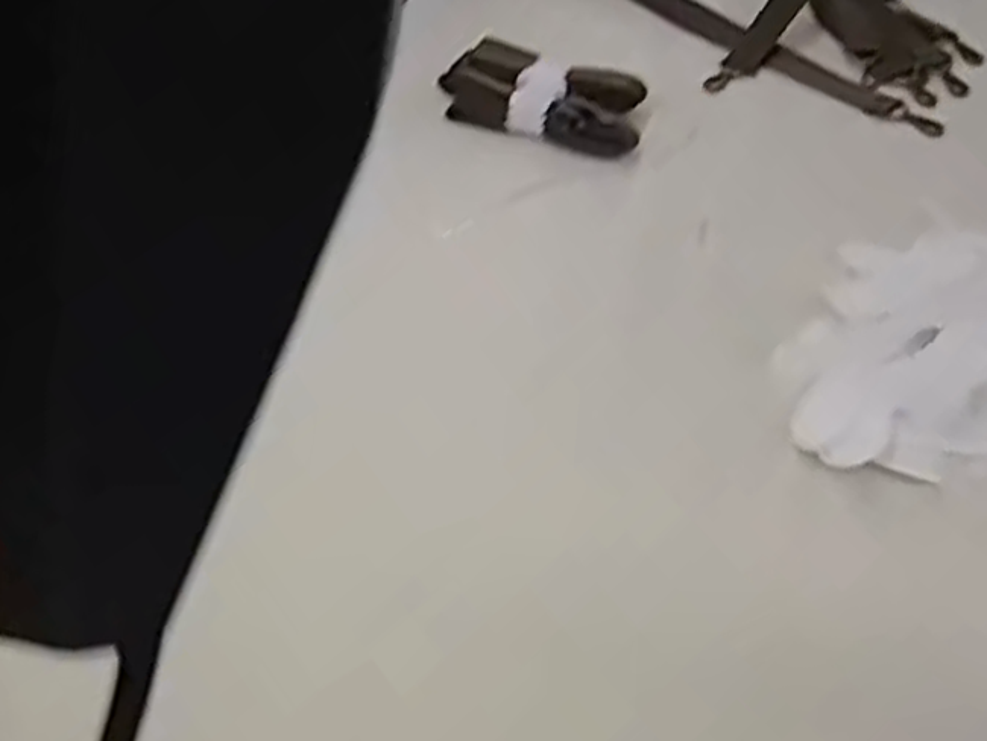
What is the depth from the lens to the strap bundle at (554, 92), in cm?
100.3
